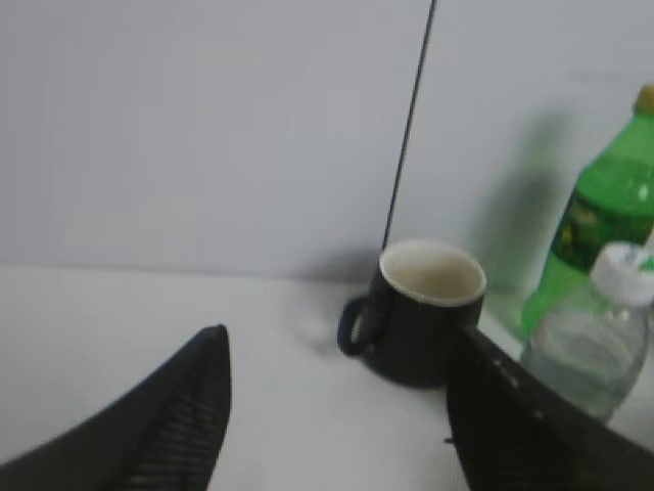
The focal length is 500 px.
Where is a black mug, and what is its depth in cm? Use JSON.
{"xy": [419, 312], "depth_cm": 34.3}
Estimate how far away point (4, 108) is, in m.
0.383
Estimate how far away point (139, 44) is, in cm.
36.2
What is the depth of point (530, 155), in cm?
42.5
